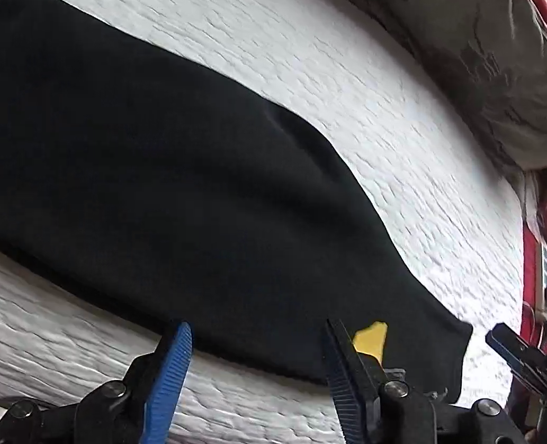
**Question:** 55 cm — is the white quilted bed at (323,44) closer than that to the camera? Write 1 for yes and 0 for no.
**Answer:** 1

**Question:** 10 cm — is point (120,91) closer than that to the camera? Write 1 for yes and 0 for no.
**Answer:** 0

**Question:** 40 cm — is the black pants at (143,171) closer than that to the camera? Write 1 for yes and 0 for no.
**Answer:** 1

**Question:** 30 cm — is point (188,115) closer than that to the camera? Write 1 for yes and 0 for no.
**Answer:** 1

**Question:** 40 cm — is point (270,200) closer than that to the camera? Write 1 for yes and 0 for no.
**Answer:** 1

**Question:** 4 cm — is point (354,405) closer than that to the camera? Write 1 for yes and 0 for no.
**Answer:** 0

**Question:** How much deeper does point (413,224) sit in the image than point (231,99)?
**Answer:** 10.9 cm

